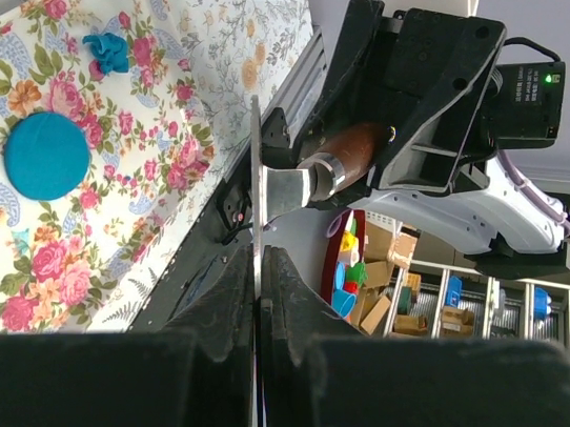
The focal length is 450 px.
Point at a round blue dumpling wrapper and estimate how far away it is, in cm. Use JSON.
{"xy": [47, 150], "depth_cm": 31.1}
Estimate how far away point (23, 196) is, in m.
0.30
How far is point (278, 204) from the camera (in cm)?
17.2
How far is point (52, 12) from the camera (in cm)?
30.7
